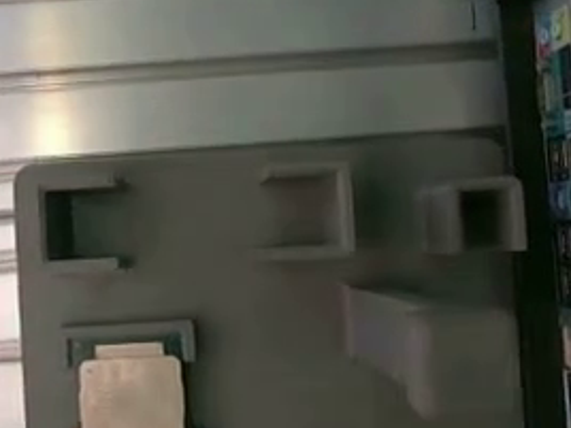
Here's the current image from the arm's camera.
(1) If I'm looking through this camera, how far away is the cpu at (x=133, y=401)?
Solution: About 34.8 cm.
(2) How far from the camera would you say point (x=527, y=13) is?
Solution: About 37.1 cm from the camera.
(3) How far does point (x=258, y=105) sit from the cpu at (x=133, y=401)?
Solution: Straight line: 13.9 cm.
